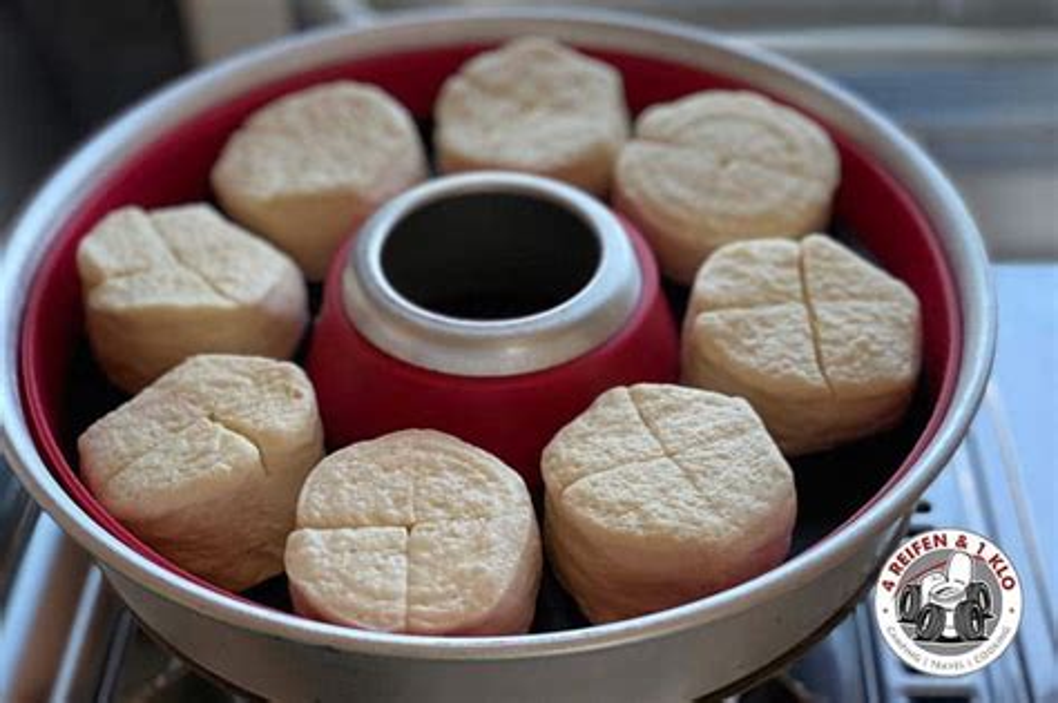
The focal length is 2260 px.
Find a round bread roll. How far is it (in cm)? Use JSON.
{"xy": [416, 538], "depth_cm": 52.2}
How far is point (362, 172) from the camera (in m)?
0.612
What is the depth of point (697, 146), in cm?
61.6
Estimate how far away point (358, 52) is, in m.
0.666
